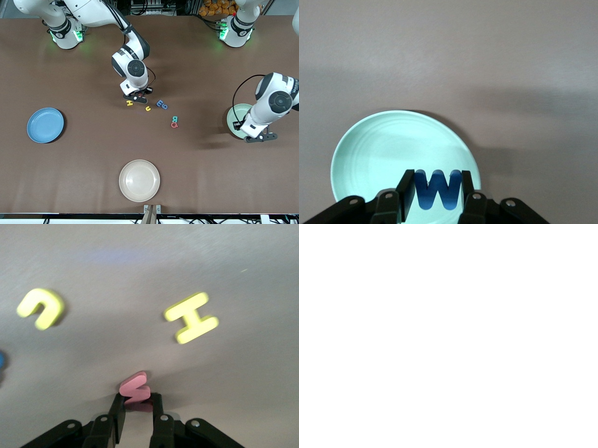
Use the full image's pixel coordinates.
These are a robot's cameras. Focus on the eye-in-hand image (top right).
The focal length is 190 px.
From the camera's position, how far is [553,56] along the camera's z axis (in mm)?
226

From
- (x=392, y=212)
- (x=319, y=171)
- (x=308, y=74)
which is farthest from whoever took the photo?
(x=319, y=171)

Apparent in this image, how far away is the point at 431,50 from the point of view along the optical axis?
240mm

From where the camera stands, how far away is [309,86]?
0.265 metres

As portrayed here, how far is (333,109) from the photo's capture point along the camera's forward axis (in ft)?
0.874

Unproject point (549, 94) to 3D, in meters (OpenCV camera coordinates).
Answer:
(0.125, -0.022, 0.233)

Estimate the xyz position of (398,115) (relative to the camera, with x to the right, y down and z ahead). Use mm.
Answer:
(-62, 4, 239)

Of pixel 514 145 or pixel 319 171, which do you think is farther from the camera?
pixel 319 171

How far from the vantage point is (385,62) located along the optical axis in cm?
24.8

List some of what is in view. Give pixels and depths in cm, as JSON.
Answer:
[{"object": "mint plate", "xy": [370, 151], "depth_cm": 26.5}]

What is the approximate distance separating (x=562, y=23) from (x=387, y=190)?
0.251m

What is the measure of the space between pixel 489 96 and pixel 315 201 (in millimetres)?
308

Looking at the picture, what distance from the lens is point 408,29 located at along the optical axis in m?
0.239

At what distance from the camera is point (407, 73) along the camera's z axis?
9.74 inches

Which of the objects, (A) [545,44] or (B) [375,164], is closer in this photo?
(A) [545,44]

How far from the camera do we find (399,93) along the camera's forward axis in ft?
0.828

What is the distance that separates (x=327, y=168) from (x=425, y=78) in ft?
0.658

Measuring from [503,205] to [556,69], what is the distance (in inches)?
7.44
